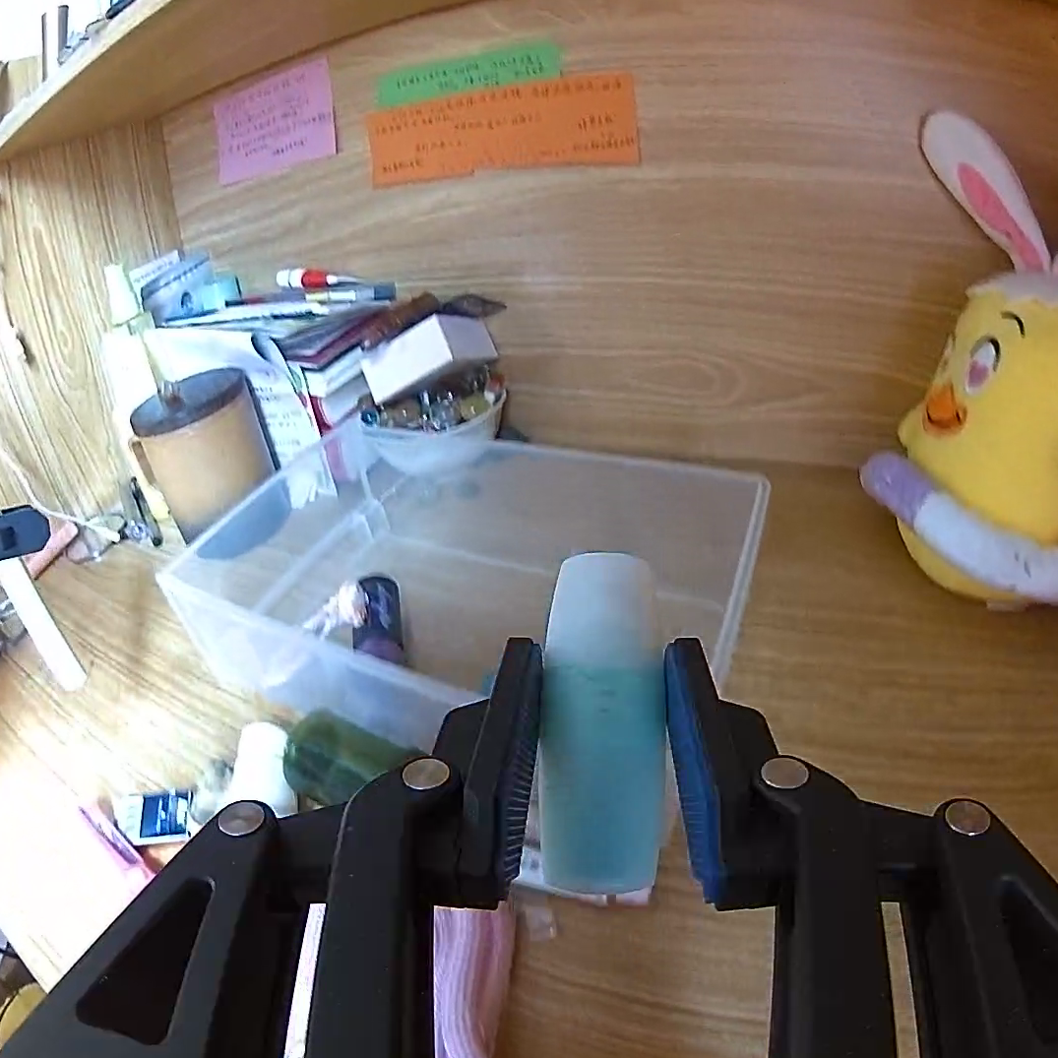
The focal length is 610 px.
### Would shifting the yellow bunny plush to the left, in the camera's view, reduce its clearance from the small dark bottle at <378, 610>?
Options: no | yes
yes

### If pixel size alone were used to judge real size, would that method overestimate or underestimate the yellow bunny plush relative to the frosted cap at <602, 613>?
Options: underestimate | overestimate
underestimate

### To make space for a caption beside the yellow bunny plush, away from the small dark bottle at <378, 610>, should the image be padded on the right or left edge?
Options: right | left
right

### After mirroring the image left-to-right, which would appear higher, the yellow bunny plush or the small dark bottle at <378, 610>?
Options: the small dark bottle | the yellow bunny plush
the yellow bunny plush

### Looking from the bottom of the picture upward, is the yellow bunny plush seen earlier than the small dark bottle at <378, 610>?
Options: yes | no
no

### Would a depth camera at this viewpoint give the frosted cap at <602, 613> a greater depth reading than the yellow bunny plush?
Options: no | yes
no

